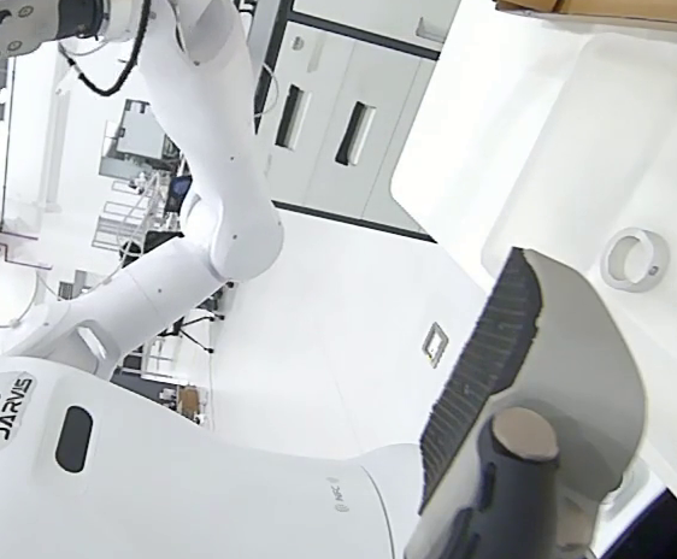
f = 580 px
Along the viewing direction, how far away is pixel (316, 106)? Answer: Pixel (316, 106) sits about 1096 millimetres away.
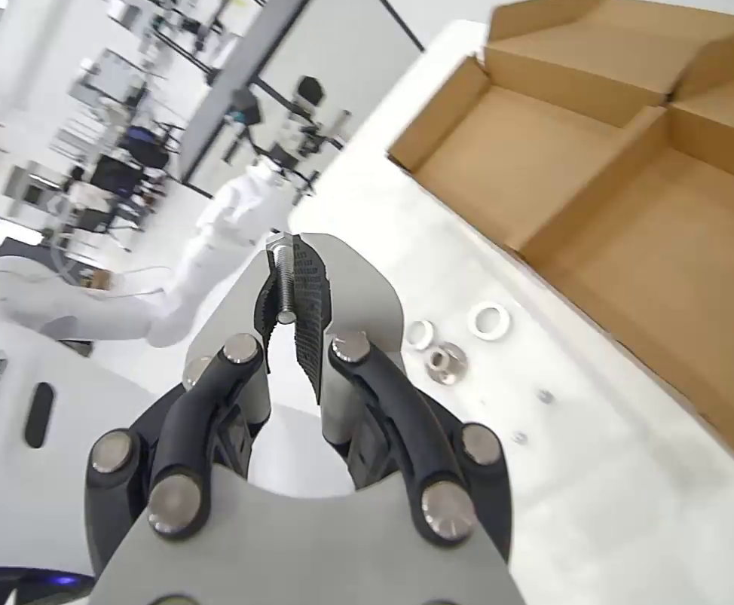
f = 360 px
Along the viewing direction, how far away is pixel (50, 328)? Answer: Pixel (50, 328) sits about 465 millimetres away.
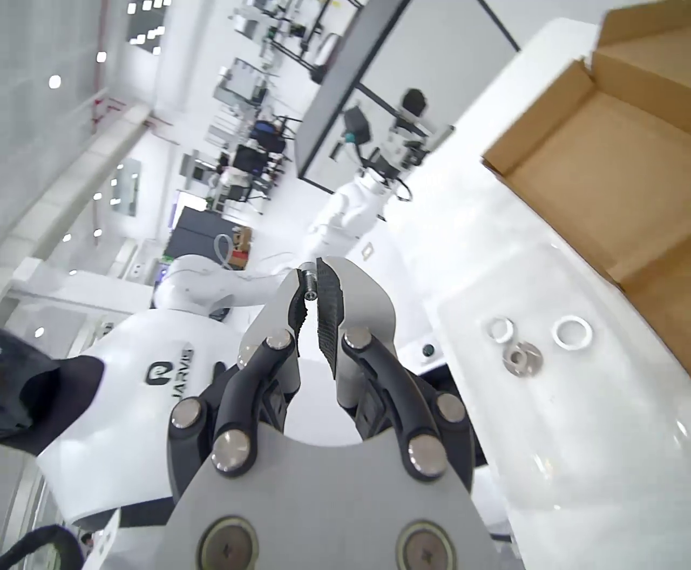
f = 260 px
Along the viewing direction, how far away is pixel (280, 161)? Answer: Pixel (280, 161) sits about 3904 millimetres away.
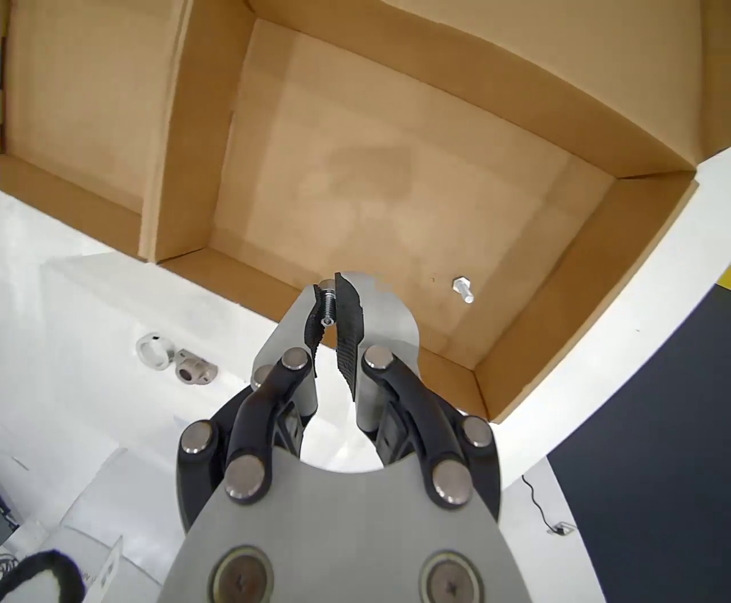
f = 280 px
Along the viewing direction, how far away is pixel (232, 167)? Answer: Pixel (232, 167) sits about 250 millimetres away.
